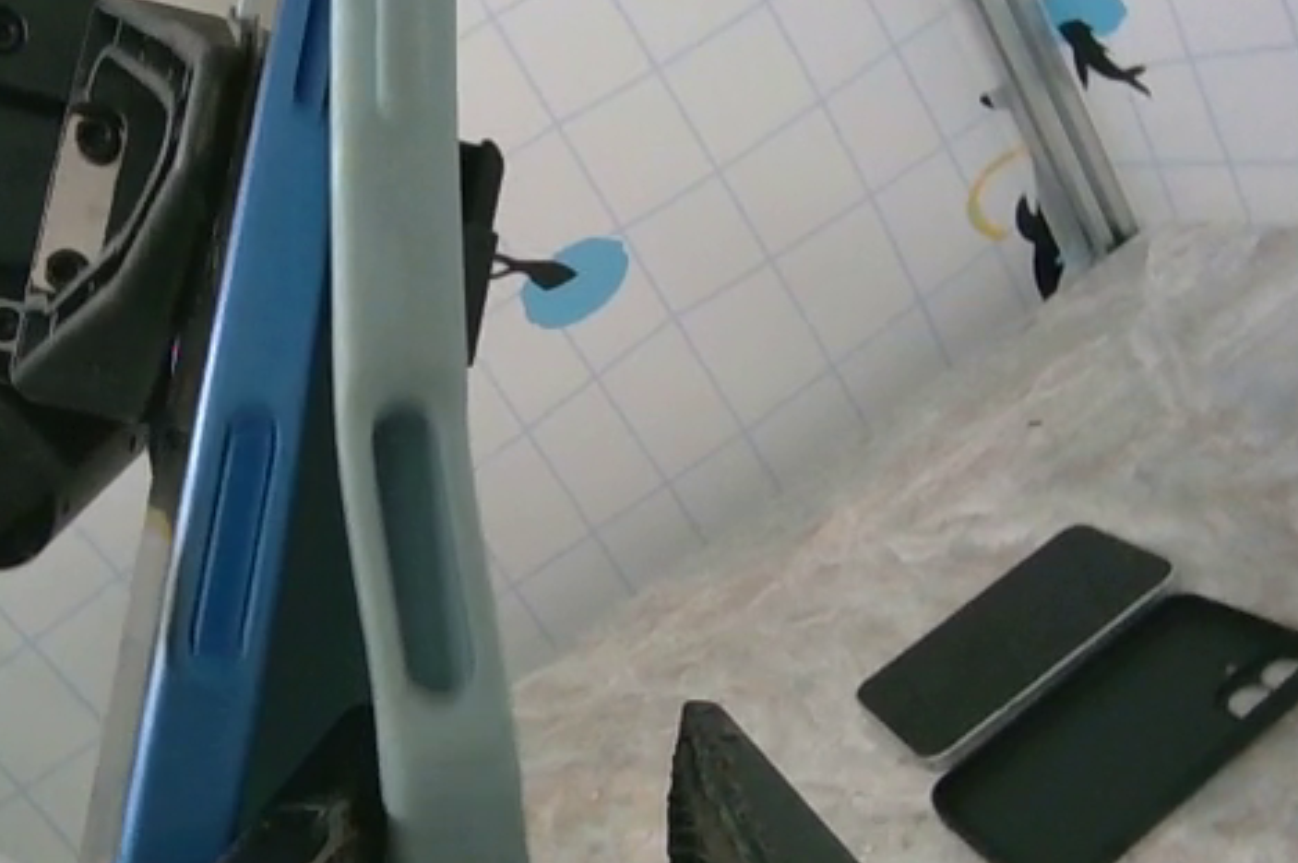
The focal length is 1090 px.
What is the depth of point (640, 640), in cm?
69.2
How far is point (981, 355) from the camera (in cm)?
75.8
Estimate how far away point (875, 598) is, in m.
0.594
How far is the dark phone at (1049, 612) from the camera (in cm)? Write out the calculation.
Physical size ≈ 14.2 cm
Opposite edges: (894, 732), (1133, 548)
Size in pixels = √((1133 - 894)² + (732 - 548)²) = 302 px
Distance = focal length · physical size / size in pixels = 1090 · 14.2 / 302 = 51.3 cm
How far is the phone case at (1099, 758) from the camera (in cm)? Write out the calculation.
Physical size ≈ 15.0 cm
Opposite edges: (986, 857), (1260, 619)
Size in pixels = √((1260 - 986)² + (857 - 619)²) = 363 px
Distance = focal length · physical size / size in pixels = 1090 · 15.0 / 363 = 45.0 cm
